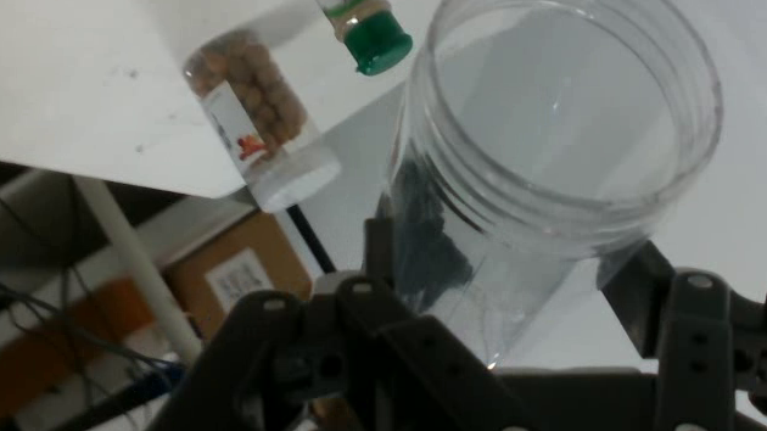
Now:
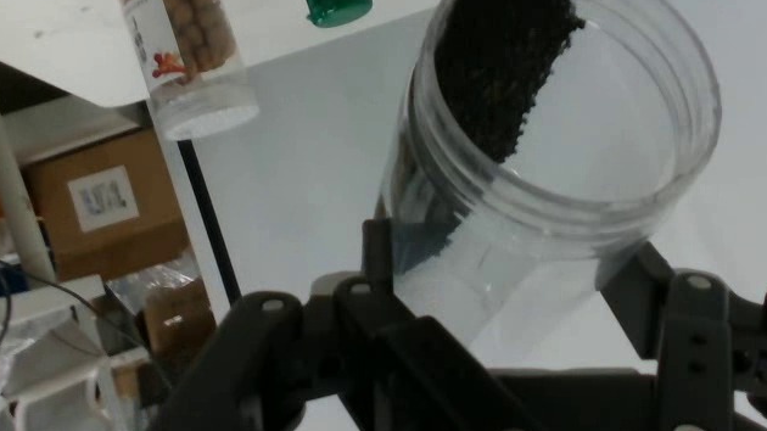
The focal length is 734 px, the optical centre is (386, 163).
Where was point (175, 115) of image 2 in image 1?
[268, 188]
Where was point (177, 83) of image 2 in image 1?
[262, 160]
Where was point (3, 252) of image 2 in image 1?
[162, 353]
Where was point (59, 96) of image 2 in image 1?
[177, 199]
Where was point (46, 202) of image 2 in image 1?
[192, 299]
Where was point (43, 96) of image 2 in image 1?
[164, 203]
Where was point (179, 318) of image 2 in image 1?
hidden
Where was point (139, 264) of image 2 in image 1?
hidden
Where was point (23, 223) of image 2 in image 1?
[172, 321]
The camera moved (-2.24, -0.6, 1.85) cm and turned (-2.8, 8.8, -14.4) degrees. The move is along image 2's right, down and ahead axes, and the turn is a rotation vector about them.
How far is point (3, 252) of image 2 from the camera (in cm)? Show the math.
Match in image 1: (162, 353)
Lens distortion: small
With the camera's turn undone = (162, 353) rotated by (2.8, -8.8, 14.4) degrees = (-4, 247)
Parallax in x = -4 - 3 = -7 px, too small to triangulate
Depth by eye: about 118.3 cm
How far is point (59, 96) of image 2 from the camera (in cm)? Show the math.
Match in image 1: (177, 199)
Lens distortion: small
With the camera's turn undone = (177, 199) rotated by (2.8, -8.8, 14.4) degrees = (52, 94)
Parallax in x = 52 - 59 = -7 px, too small to triangulate
Depth by eye: about 120.5 cm
